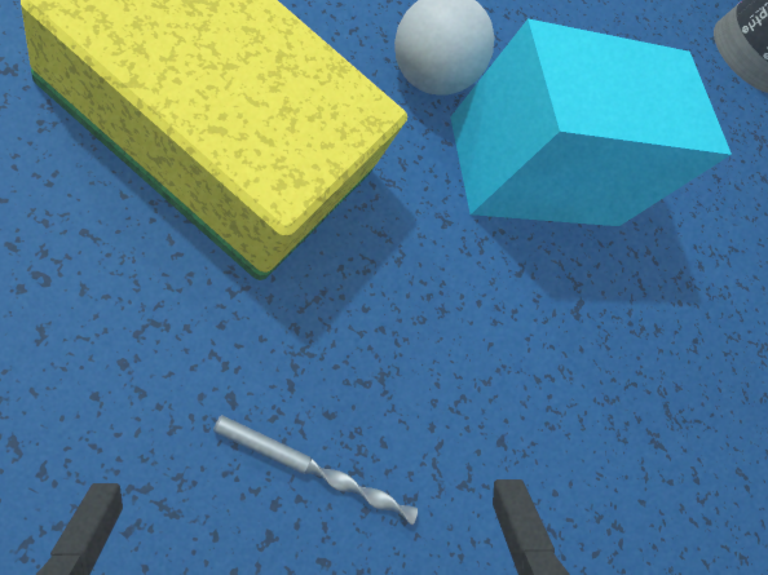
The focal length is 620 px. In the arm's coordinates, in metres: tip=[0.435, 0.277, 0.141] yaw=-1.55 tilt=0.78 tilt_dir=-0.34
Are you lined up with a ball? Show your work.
Ball: at (444, 43)
Spot straight below the gripper: (259, 508)
Error right in the picture: about 0.057 m
Error up in the picture: about 0.163 m
Picture right, in the arm's axes = (cos(yaw), sin(yaw)) = (cos(-1.55), sin(-1.55)) = (0.021, -1.000)
Picture up, in the arm's axes = (-sin(yaw), cos(yaw)) = (1.000, 0.021)
Move = error right * picture right + error up * picture up = 0.057 * (0.021, -1.000) + 0.163 * (1.000, 0.021) = (0.164, -0.054) m
Target = tip + move = (0.435, 0.277) + (0.164, -0.054) = (0.599, 0.223) m
Distance to move = sqrt(0.164^2 + (-0.054)^2) = 0.173 m
Lined up (within 0.02 m)? 0.173 >= 0.02, so no
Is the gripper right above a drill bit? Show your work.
Drill bit: at (308, 465)
Spot straight below the gripper: (259, 508)
Error right in the picture: about 0.013 m
Error up in the picture: about 0.012 m
Picture right, in the arm's axes = (cos(yaw), sin(yaw)) = (cos(-1.55), sin(-1.55)) = (0.021, -1.000)
Picture up, in the arm's axes = (-sin(yaw), cos(yaw)) = (1.000, 0.021)
Move = error right * picture right + error up * picture up = 0.013 * (0.021, -1.000) + 0.012 * (1.000, 0.021) = (0.012, -0.013) m
Target = tip + move = (0.435, 0.277) + (0.012, -0.013) = (0.447, 0.264) m
Distance to move = sqrt(0.012^2 + (-0.013)^2) = 0.018 m
Lined up (within 0.02 m)? 0.018 < 0.02, so yes
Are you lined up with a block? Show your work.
Block: at (583, 128)
Spot straight below the gripper: (259, 508)
Error right in the picture: about 0.091 m
Error up in the picture: about 0.113 m
Picture right, in the arm's axes = (cos(yaw), sin(yaw)) = (cos(-1.55), sin(-1.55)) = (0.021, -1.000)
Picture up, in the arm's axes = (-sin(yaw), cos(yaw)) = (1.000, 0.021)
Move = error right * picture right + error up * picture up = 0.091 * (0.021, -1.000) + 0.113 * (1.000, 0.021) = (0.115, -0.089) m
Target = tip + move = (0.435, 0.277) + (0.115, -0.089) = (0.550, 0.188) m
Distance to move = sqrt(0.115^2 + (-0.089)^2) = 0.145 m
Lined up (within 0.02 m)? 0.145 >= 0.02, so no
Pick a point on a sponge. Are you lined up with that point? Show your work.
Sponge: at (210, 96)
Spot straight below the gripper: (259, 508)
Error right in the picture: about -0.027 m
Error up in the picture: about 0.113 m
Picture right, in the arm's axes = (cos(yaw), sin(yaw)) = (cos(-1.55), sin(-1.55)) = (0.021, -1.000)
Picture up, in the arm's axes = (-sin(yaw), cos(yaw)) = (1.000, 0.021)
Move = error right * picture right + error up * picture up = -0.027 * (0.021, -1.000) + 0.113 * (1.000, 0.021) = (0.112, 0.029) m
Target = tip + move = (0.435, 0.277) + (0.112, 0.029) = (0.547, 0.306) m
Distance to move = sqrt(0.112^2 + 0.029^2) = 0.116 m
Lined up (within 0.02 m)? 0.116 >= 0.02, so no
